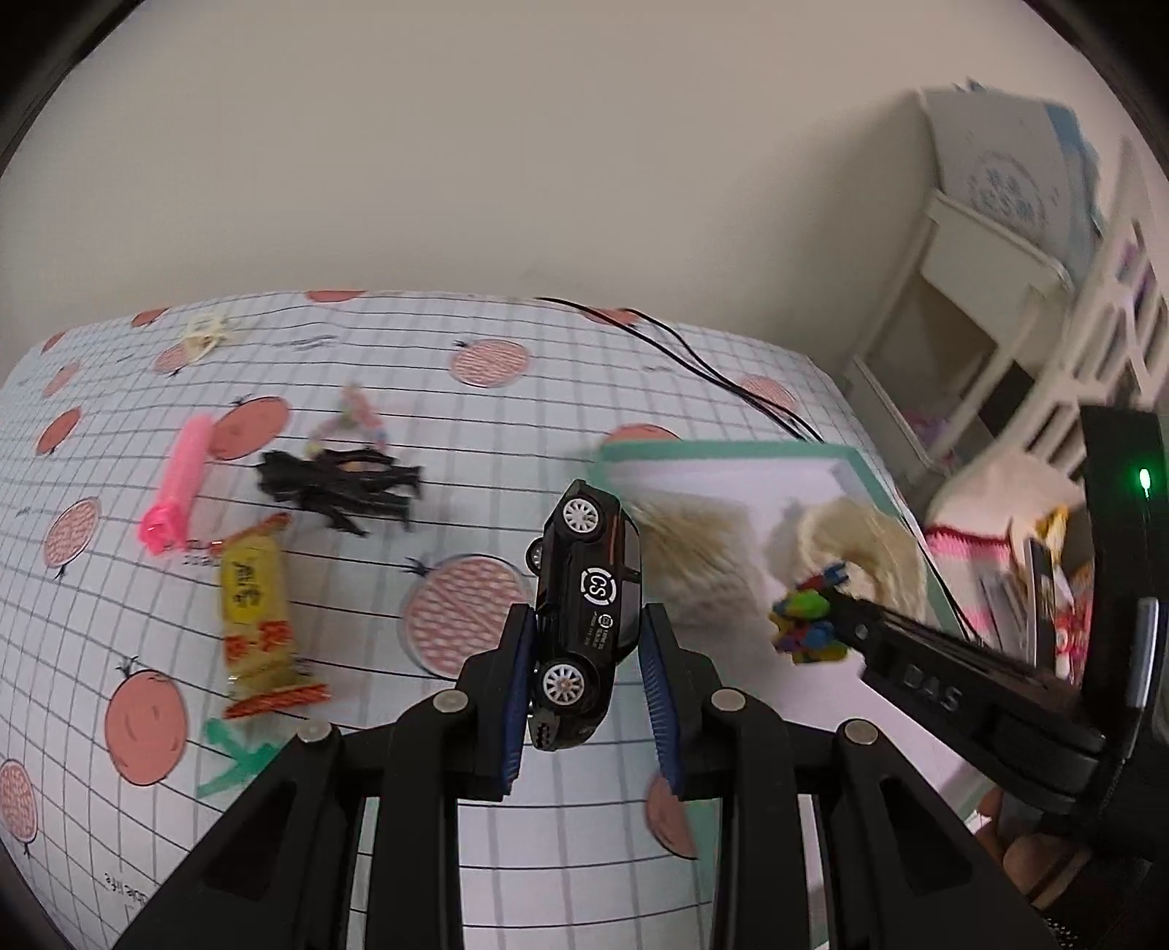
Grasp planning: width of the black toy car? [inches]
1.1

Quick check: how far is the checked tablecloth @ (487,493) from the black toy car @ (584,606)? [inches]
6.6

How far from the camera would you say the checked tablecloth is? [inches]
10.3

